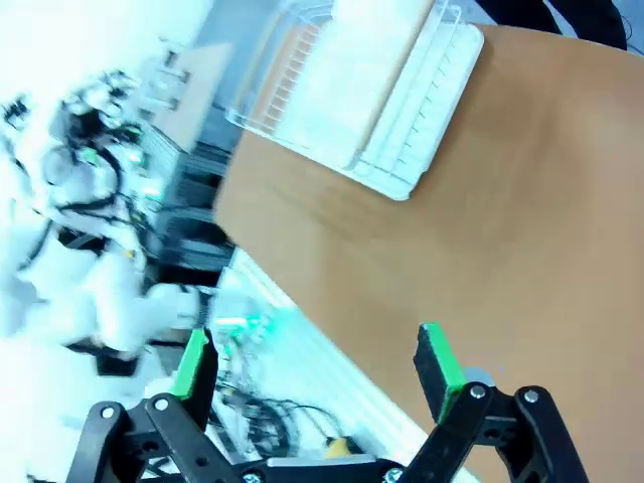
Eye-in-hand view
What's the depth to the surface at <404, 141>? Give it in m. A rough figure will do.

0.53 m

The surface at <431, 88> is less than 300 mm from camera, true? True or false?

false

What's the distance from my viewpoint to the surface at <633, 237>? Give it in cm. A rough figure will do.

30 cm

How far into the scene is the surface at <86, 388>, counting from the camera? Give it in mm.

1799 mm

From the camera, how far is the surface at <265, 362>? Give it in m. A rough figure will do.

0.88 m

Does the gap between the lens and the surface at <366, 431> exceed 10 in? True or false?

true

